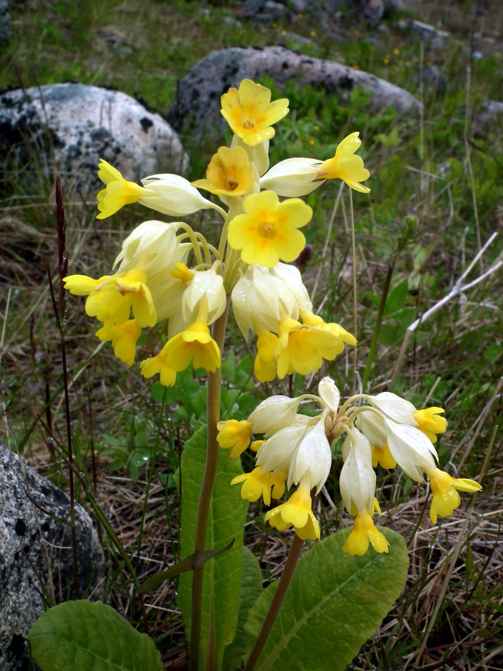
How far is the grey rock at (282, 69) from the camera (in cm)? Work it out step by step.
Opposite edges: (168, 119), (417, 100)
Real size: about 22.5 cm
Size in pixels = sqrt((417 - 168)^2 + (119 - 100)^2) = 250 px
Focal length: about 740 px
Depth = focal length * real size / size in pixels = 740 * 22.5 / 250 = 66.6 cm
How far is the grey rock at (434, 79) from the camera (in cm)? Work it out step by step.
Opposite edges: (422, 69), (445, 90)
Real size: about 3.4 cm
Size in pixels = sqrt((445 - 422)^2 + (90 - 69)^2) = 31 px
Depth = focal length * real size / size in pixels = 740 * 3.4 / 31 = 81.2 cm
